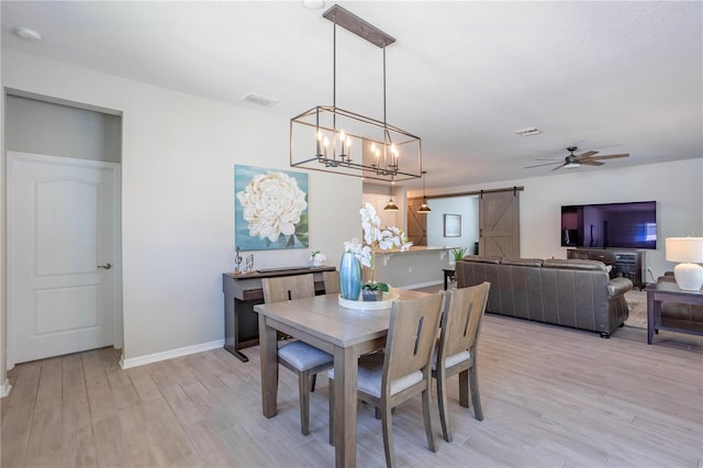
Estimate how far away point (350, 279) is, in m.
2.447
